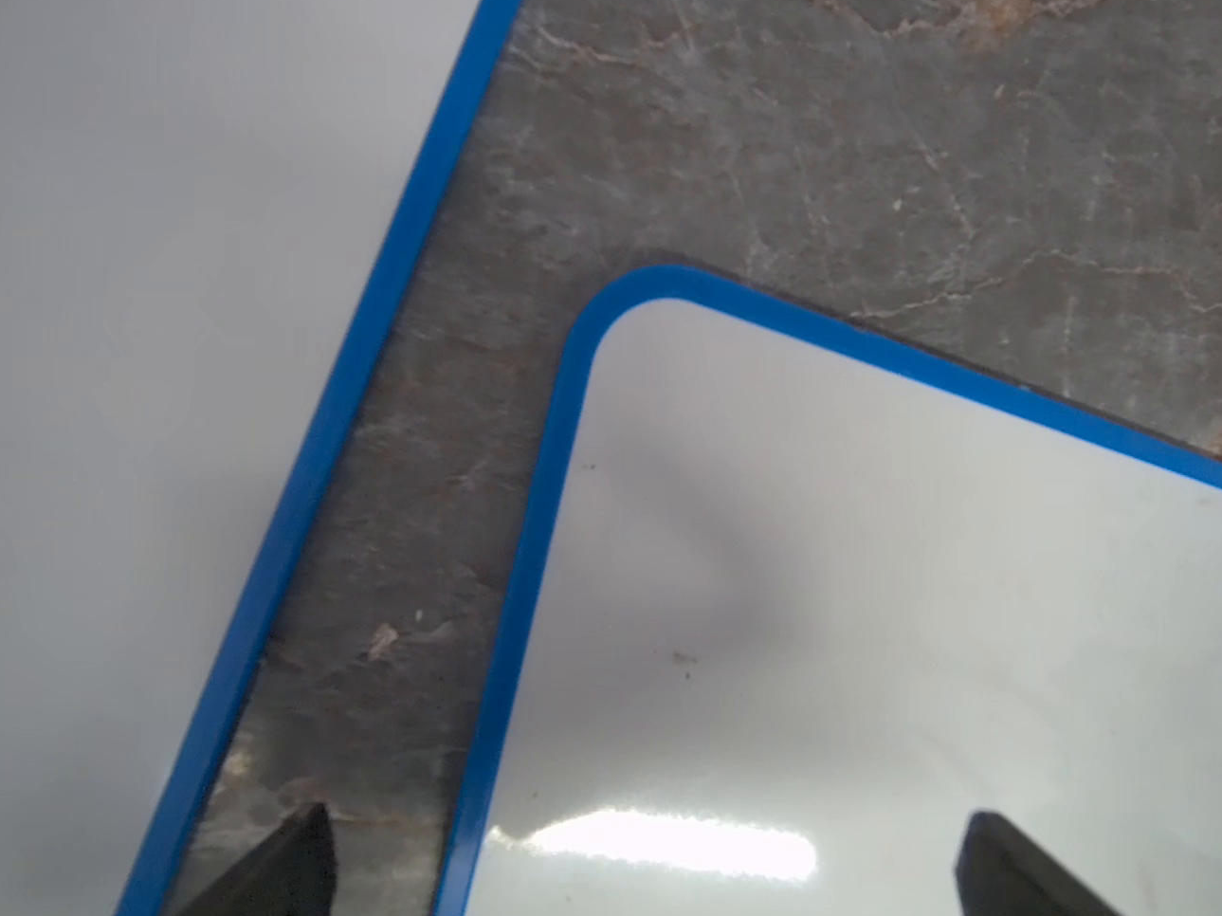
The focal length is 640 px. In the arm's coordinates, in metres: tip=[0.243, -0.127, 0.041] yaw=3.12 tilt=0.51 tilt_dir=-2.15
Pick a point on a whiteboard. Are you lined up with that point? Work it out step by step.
Whiteboard: at (881, 602)
Going straight down, the gripper lands at: (585, 768)
Error right in the image: about 0.064 m
Error up in the image: about 0.026 m
Image right, in the arm's axes = (cos(yaw), sin(yaw)) = (cos(3.12), sin(3.12)) = (-1.000, 0.022)
Image up, in the arm's axes = (-sin(yaw), cos(yaw)) = (-0.022, -1.000)
Move = error right * image right + error up * image up = 0.064 * (-1.000, 0.022) + 0.026 * (-0.022, -1.000) = (-0.065, -0.025) m
New position = tip + move = (0.243, -0.127) + (-0.065, -0.025) = (0.178, -0.152) m
Length of the move = sqrt((-0.065)^2 + (-0.025)^2) = 0.070 m
Lined up (within 0.02 m)? 0.070 >= 0.02, so no
